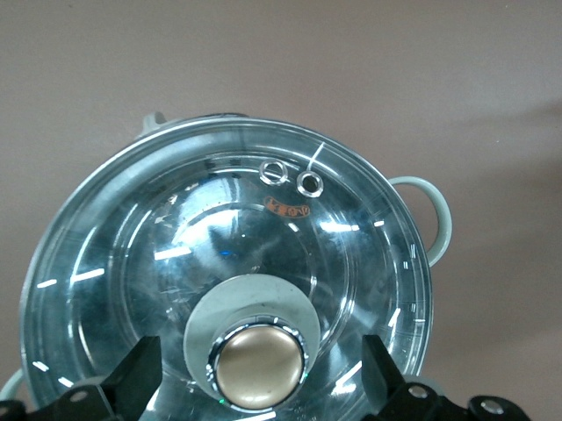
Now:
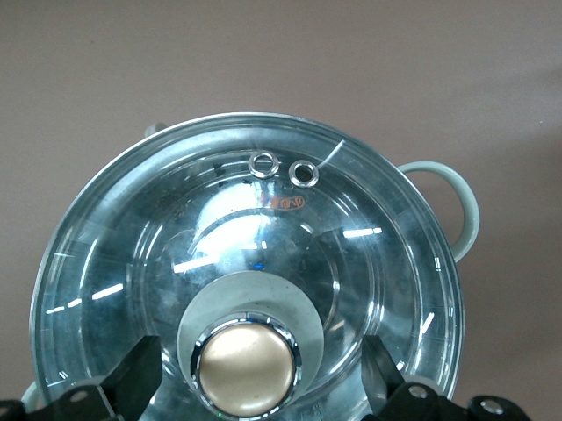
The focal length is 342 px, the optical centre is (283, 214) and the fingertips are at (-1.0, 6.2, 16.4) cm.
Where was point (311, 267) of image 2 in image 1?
[290, 263]
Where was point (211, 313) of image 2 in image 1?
[219, 313]
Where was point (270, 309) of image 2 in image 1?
[275, 309]
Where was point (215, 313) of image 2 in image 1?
[223, 313]
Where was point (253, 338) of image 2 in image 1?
[267, 339]
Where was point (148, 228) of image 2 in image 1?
[132, 216]
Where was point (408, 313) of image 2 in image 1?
[382, 309]
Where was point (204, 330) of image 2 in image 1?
[217, 331]
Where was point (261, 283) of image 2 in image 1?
[268, 286]
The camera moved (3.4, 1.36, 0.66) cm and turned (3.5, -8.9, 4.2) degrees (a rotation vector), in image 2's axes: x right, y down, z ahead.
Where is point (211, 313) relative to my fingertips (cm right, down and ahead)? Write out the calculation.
In image 1: (219, 313)
Lens distortion: small
Without the rotation = (219, 313) rotated by (-3.5, 8.9, -4.2) degrees = (280, 337)
Disparity in x = 280 - 211 = 69 px
Pixels from centre = 280 - 283 = -3 px
Depth = (focal length · move right - pixels from centre · move ahead) / disparity = (342 · 3.4 - (-3) · 0.66) / 69 = (1162.8 - (-1.98)) / 69 = 1164.78 / 69 = 16.9 cm
Right of the camera = (x - centre x) · depth / focal length = (211 - 283) · 16.9 / 342 = -3.6 cm
Down from the camera = (y - centre y) · depth / focal length = (313 - 214) · 16.9 / 342 = 4.9 cm
Offset = (right, down, depth) - fingertips = (-3.6, 4.9, 16.9) - (-1.0, 6.2, 16.4) = (-2.6, -1.3, 0.5) cm
Is that point where the fingertips would close? maybe
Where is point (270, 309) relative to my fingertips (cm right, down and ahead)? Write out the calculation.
In image 1: (275, 309)
Lens distortion: small
Without the rotation = (275, 309) rotated by (-3.5, 8.9, -4.2) degrees = (337, 331)
Disparity in x = 337 - 270 = 67 px
Pixels from centre = 337 - 283 = 54 px
Depth = (focal length · move right - pixels from centre · move ahead) / disparity = (342 · 3.4 - 54 · 0.66) / 67 = (1162.8 - 35.64) / 67 = 1127.16 / 67 = 16.8 cm
Right of the camera = (x - centre x) · depth / focal length = (270 - 283) · 16.8 / 342 = -0.6 cm
Down from the camera = (y - centre y) · depth / focal length = (309 - 214) · 16.8 / 342 = 4.7 cm
Offset = (right, down, depth) - fingertips = (-0.6, 4.7, 16.8) - (-1.0, 6.2, 16.4) = (0.4, -1.5, 0.4) cm
Is that point where the fingertips would close? maybe
